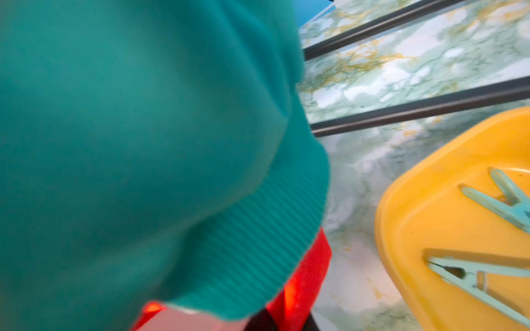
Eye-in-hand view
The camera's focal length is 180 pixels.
Operator: Would a leftward sideways sweep of the gripper, in the camera's view, be the direction that could clip the green clothespin at [459, 272]?
Robot: no
Operator: Relative to the green clothespin at [459, 272], is steering to the right a move away from or toward it?
Robot: toward
